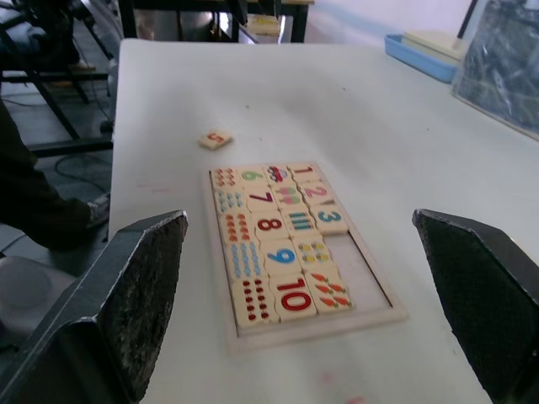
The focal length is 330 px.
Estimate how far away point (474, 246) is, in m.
0.07
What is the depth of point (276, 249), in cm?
26.4
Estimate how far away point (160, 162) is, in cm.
35.3
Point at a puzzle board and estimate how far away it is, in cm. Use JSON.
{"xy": [298, 275], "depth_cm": 24.5}
